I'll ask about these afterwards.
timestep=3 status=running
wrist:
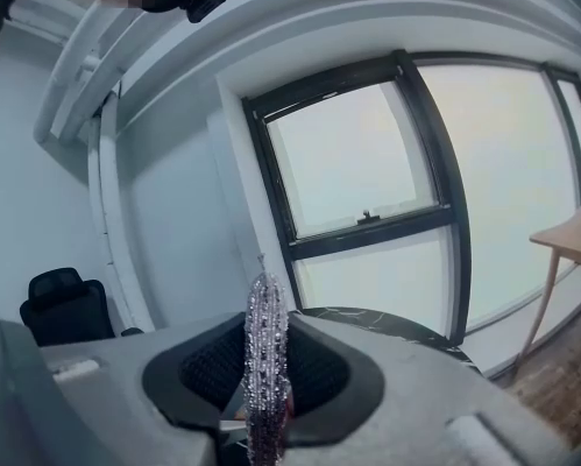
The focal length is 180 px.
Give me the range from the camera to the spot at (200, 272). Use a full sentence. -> The camera is separated from the spot at (200, 272) by 730 mm.
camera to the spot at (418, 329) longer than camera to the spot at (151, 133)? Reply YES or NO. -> NO
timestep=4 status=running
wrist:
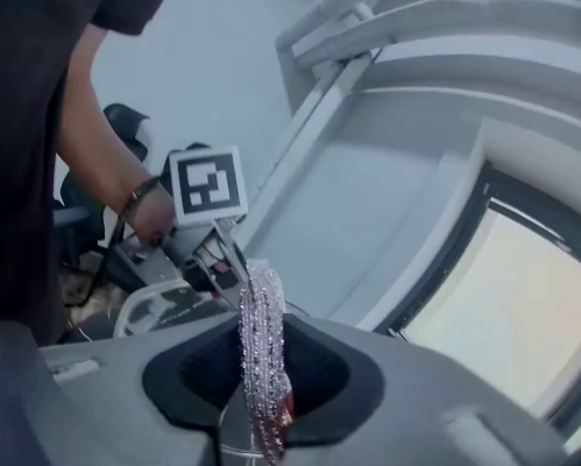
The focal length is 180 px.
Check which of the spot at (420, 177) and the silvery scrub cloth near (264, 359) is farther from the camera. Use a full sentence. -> Looking at the spot at (420, 177) and the silvery scrub cloth near (264, 359), the one further back is the spot at (420, 177).
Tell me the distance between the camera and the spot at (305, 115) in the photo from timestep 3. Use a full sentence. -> The camera is separated from the spot at (305, 115) in the photo from timestep 3 by 841 mm.
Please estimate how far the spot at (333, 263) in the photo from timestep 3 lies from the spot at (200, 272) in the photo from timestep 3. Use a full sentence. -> Measured point to point, the spot at (333, 263) in the photo from timestep 3 and the spot at (200, 272) in the photo from timestep 3 are 671 mm apart.
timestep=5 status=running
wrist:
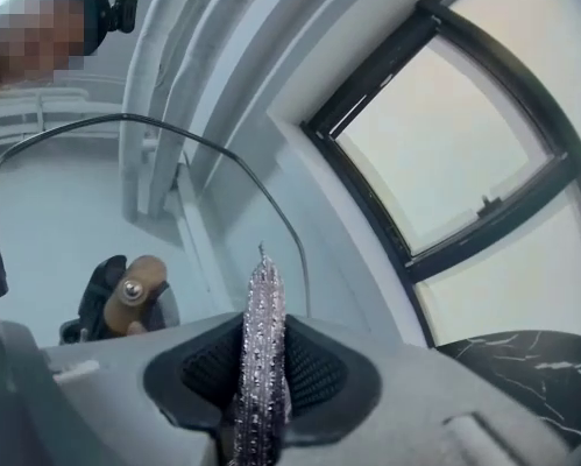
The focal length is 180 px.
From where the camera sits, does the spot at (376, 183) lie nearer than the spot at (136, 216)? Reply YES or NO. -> YES
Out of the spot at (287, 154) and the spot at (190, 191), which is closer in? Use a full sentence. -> Comparing the spot at (287, 154) and the spot at (190, 191), the smaller distance from the camera belongs to the spot at (287, 154).
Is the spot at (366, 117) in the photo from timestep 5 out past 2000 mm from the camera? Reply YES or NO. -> NO
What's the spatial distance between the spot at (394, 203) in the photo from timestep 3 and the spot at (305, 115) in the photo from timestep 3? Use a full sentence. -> A string stretched from the spot at (394, 203) in the photo from timestep 3 to the spot at (305, 115) in the photo from timestep 3 would measure 655 mm.
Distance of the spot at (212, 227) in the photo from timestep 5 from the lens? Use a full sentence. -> From where the picture was taken, the spot at (212, 227) in the photo from timestep 5 is about 1098 mm away.
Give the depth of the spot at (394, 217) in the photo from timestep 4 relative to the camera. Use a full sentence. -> In camera coordinates, the spot at (394, 217) in the photo from timestep 4 has a depth of 574 mm.
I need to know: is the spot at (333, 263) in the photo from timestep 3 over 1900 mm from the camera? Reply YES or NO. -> NO
